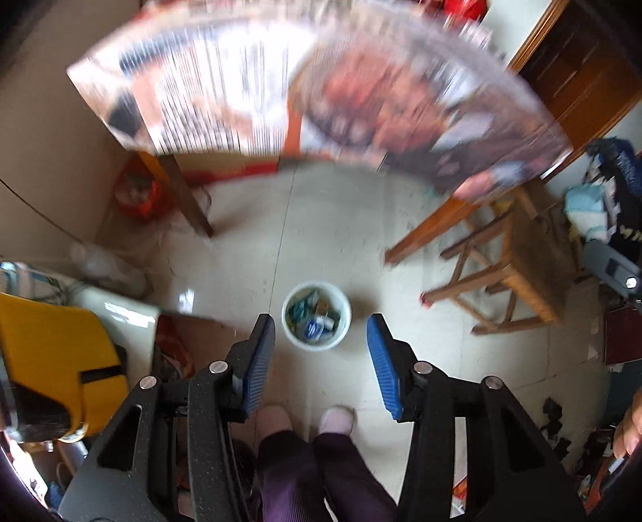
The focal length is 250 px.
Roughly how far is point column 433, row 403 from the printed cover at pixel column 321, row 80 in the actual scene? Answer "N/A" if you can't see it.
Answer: About 30.6 cm.
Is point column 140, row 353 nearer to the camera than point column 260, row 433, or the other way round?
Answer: Point column 140, row 353.
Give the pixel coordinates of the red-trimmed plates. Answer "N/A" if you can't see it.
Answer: N/A
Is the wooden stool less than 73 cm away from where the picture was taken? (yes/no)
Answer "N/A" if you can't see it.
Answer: Yes.
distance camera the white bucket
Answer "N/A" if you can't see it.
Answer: About 63.7 cm.
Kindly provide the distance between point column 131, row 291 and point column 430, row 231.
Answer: About 95.8 cm.
